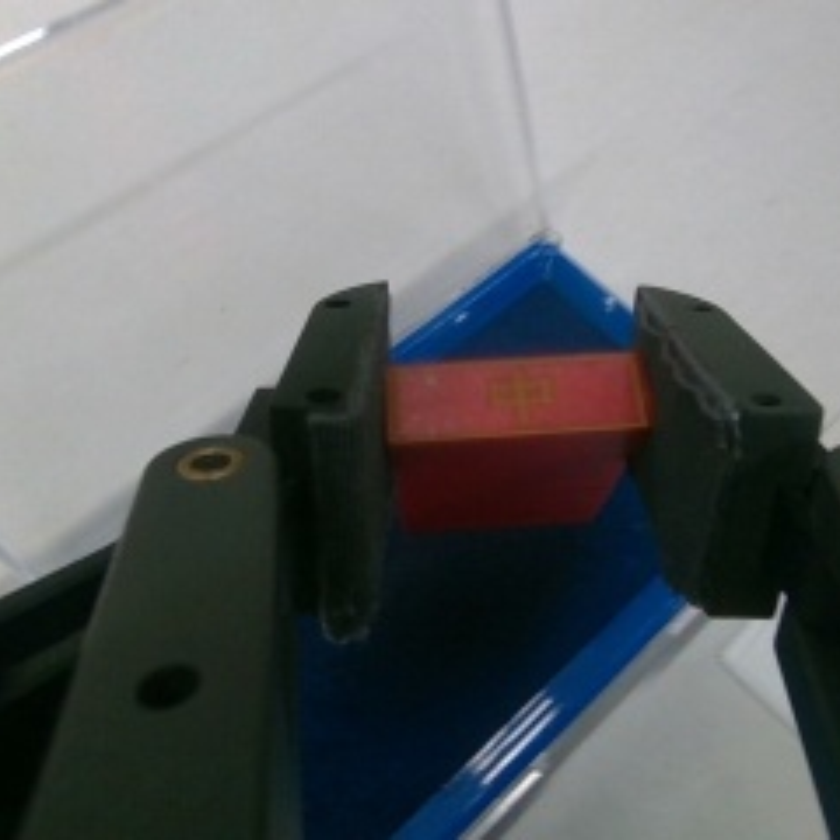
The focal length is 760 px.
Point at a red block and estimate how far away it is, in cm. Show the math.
Position in the image: (498, 428)
Edges: (393, 448), (642, 435)
Size in pixels = √((642 - 393)² + (448 - 435)²) = 249 px
True size ≈ 3.2 cm
Depth = focal length · true size / size in pixels = 760 · 3.2 / 249 = 9.8 cm
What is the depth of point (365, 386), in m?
0.09
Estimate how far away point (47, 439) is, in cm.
17.7
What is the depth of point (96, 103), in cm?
22.9
